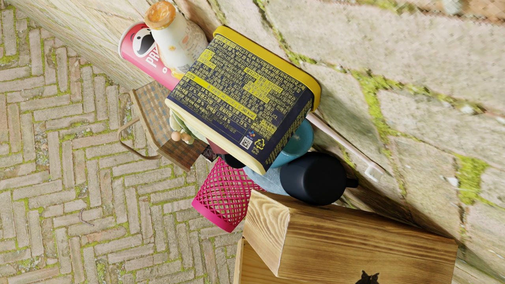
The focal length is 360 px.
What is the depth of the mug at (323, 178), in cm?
59.7
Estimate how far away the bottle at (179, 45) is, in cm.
43.5
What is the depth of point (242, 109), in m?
0.362
